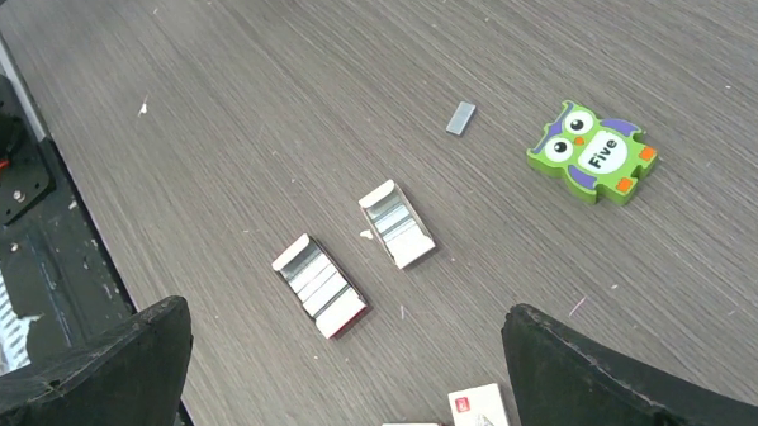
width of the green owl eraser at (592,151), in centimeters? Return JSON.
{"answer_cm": 6.7}
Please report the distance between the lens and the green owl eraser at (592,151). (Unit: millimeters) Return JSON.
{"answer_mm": 355}
